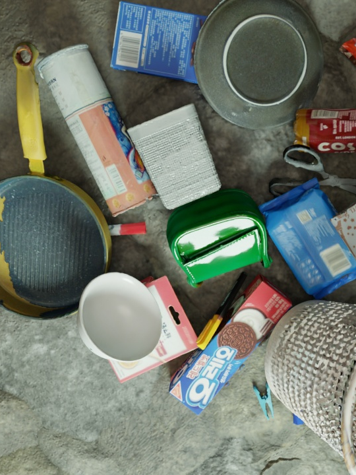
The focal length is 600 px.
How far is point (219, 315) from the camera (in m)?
0.829
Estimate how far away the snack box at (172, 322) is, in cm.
84.5
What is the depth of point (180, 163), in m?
0.745
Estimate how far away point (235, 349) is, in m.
0.819
